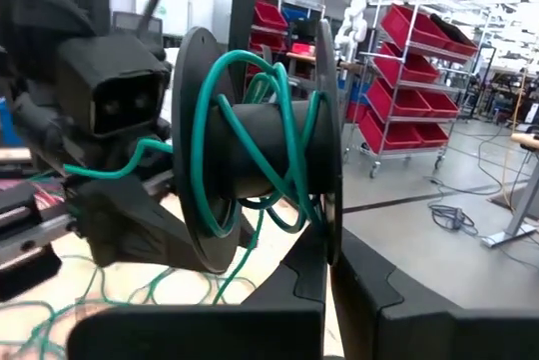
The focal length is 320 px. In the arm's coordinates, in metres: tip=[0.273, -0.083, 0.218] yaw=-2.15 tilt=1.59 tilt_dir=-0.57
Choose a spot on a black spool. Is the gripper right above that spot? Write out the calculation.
Black spool: pixel (240, 168)
Going straight down, the gripper lands at: (329, 236)
Gap right in the picture ~ -0.033 m
Gap up in the picture ~ 0.007 m
Picture right, in the arm's axes = (cos(yaw), sin(yaw)) = (cos(-2.15), sin(-2.15)) = (-0.547, -0.837)
Picture up, in the arm's axes = (-sin(yaw), cos(yaw)) = (0.837, -0.547)
Move = gap right * picture right + gap up * picture up = -0.033 * (-0.547, -0.837) + 0.007 * (0.837, -0.547) = (0.024, 0.024) m
New position = tip + move = (0.273, -0.083) + (0.024, 0.024) = (0.297, -0.059) m
Distance to move = sqrt(0.024**2 + 0.024**2) = 0.034 m
Lined up (within 0.02 m)? 0.034 >= 0.02, so no
